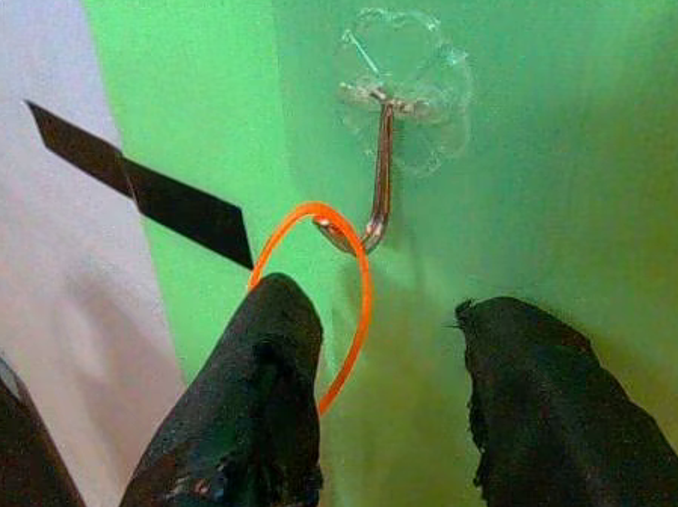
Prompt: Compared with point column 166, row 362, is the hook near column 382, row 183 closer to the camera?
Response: yep

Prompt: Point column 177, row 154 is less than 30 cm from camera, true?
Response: yep

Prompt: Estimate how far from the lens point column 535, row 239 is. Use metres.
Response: 0.089 m

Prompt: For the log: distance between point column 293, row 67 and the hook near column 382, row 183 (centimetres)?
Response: 2.6 cm

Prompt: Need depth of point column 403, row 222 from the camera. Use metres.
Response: 0.105 m

